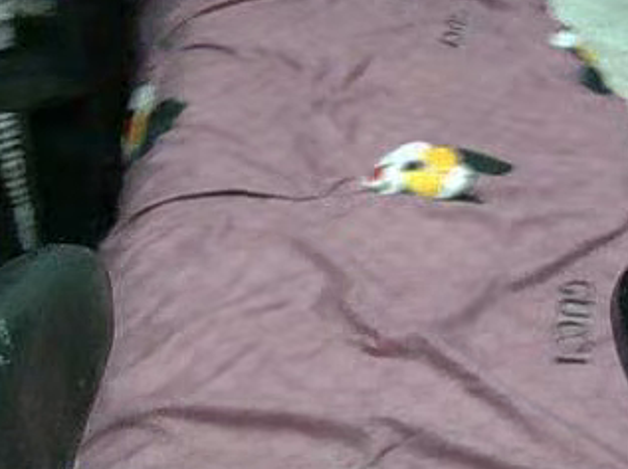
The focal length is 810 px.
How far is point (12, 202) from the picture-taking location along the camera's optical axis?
104.2 cm

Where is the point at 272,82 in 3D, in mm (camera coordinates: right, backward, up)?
(-45, -845, 160)

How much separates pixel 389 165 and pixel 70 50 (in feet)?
1.756

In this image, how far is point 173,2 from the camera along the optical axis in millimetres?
1017

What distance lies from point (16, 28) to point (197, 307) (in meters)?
0.627

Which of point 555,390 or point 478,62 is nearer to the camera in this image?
point 555,390

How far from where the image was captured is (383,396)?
0.504 m

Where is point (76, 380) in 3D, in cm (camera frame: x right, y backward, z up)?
(-2.7, -9.1, -1.7)

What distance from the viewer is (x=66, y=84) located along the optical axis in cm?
103.8

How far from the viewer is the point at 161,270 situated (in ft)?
2.043

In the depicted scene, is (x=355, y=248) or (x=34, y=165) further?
(x=34, y=165)

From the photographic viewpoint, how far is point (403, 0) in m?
1.008

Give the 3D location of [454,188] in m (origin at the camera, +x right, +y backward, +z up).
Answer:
(0.120, -0.695, 0.040)

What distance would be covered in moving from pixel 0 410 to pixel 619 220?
646 mm

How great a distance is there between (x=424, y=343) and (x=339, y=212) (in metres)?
0.168

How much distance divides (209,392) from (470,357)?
0.172 m

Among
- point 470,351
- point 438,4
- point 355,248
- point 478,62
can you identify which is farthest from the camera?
point 438,4

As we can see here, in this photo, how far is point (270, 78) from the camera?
85.1cm

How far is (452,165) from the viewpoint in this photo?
28.48 inches

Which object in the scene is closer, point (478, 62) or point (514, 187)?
point (514, 187)

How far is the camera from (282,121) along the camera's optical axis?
2.584 feet

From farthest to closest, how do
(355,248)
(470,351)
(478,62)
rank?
(478,62) → (355,248) → (470,351)

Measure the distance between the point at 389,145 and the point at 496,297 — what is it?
8.73 inches
